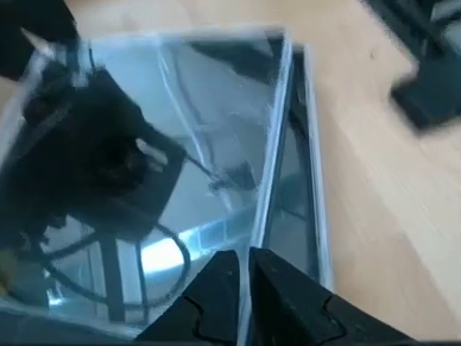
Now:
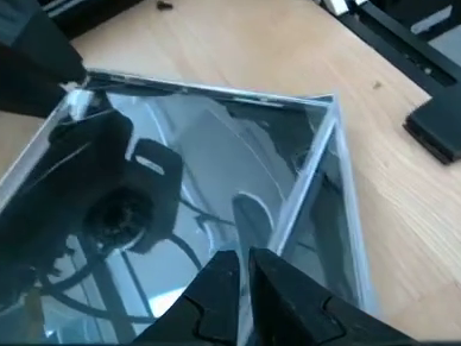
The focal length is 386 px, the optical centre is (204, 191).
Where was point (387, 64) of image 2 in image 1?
[387, 34]
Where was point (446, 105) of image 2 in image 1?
[430, 76]
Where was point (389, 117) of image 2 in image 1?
[377, 86]
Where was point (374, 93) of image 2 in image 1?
[370, 63]
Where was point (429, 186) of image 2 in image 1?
[400, 148]
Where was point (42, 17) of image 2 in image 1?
out of view
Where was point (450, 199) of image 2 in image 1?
[416, 162]
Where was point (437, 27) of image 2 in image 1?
out of view
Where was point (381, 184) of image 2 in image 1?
[357, 143]
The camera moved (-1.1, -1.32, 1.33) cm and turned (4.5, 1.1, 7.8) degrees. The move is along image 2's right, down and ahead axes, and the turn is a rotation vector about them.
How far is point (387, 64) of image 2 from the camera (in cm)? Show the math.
Match in image 1: (387, 34)
Lens distortion: small
With the camera's turn undone = (387, 34) rotated by (-4.5, -1.1, -7.8) degrees = (353, 48)
Parallax in x = 353 − 387 = -34 px
Pixels from centre = 353 − 204 = 149 px
Depth = (focal length × move right − pixels from centre × move ahead) / parallax = (386 × (-1.1) − 149 × 1.33) / (-34) = (-424.6 − 198.17) / (-34) = -622.77 / (-34) = 18.3 cm
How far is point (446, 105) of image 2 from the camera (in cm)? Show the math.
Match in image 1: (430, 76)
Lens distortion: small
With the camera's turn undone = (430, 76) rotated by (-4.5, -1.1, -7.8) degrees = (400, 81)
Parallax in x = 400 − 446 = -46 px
Pixels from centre = 400 − 204 = 196 px
Depth = (focal length × move right − pixels from centre × move ahead) / parallax = (386 × (-1.1) − 196 × 1.33) / (-46) = (-424.6 − 260.68) / (-46) = -685.28 / (-46) = 14.9 cm
